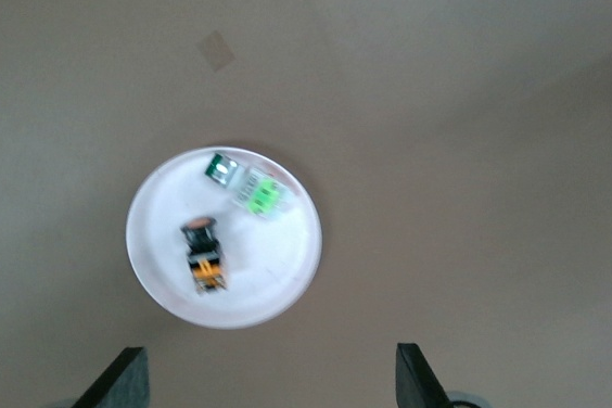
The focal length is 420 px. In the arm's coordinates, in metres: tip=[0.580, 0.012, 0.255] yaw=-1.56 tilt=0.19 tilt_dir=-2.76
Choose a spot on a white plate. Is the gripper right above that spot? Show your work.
White plate: pixel (269, 255)
Going straight down, the gripper lands at: (271, 198)
Gap right in the image ≈ -0.006 m
Gap up in the image ≈ -0.068 m
Image right, in the arm's axes = (cos(yaw), sin(yaw)) = (cos(-1.56), sin(-1.56)) = (0.011, -1.000)
Image up, in the arm's axes = (-sin(yaw), cos(yaw)) = (1.000, 0.011)
Move = gap right × image right + gap up × image up = -0.006 × (0.011, -1.000) + (-0.068) × (1.000, 0.011) = (-0.068, 0.005) m
Goal = tip + move = (0.580, 0.012) + (-0.068, 0.005) = (0.512, 0.017) m
Distance to move = √((-0.068)² + 0.005²) = 0.068 m
Lined up (within 0.02 m)? 0.068 ≥ 0.02, so no
